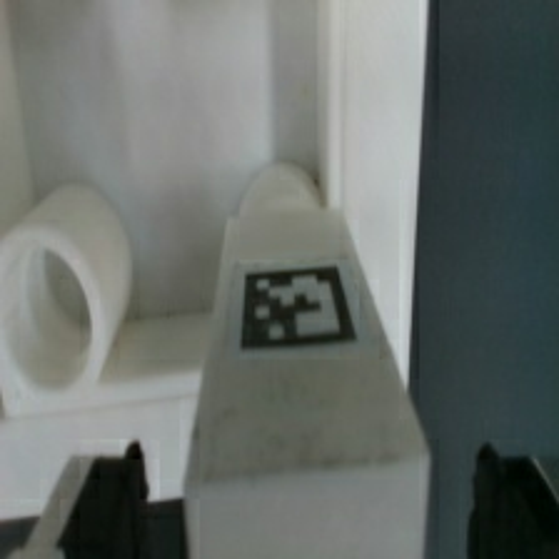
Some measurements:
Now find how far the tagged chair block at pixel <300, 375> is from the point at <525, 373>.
Approximately 13.2 cm

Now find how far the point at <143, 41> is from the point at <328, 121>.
Approximately 6.0 cm

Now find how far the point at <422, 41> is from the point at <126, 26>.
Approximately 8.7 cm

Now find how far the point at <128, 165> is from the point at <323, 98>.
Approximately 6.5 cm

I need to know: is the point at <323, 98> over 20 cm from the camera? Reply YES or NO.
NO

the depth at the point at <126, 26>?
Approximately 12.2 cm

